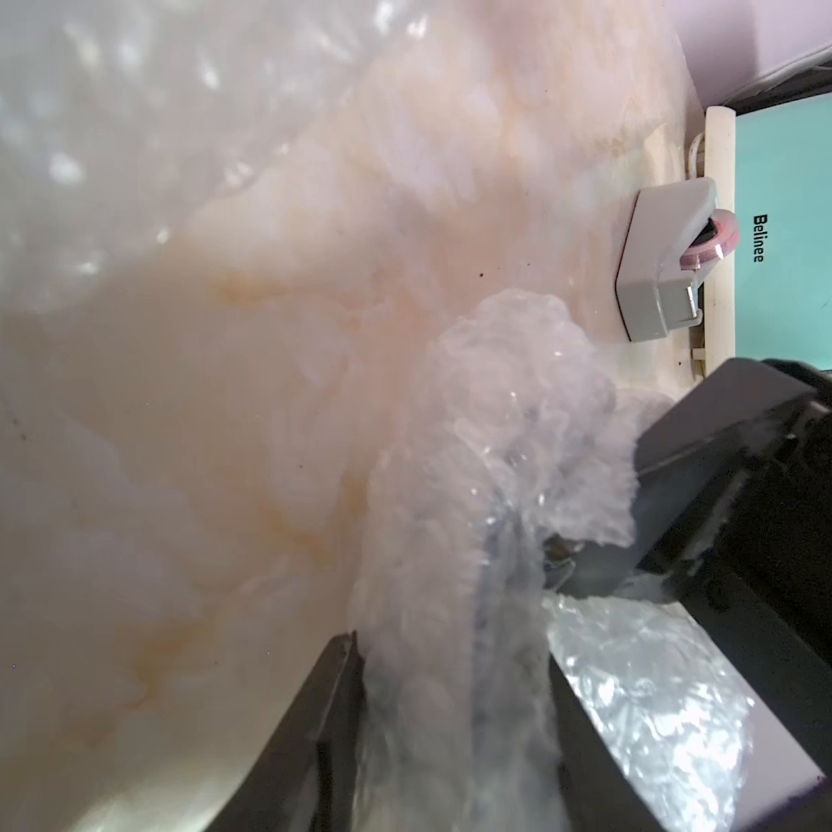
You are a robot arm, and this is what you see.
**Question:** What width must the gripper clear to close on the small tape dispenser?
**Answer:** about 6.5cm

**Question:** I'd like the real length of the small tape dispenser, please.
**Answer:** about 11.5cm

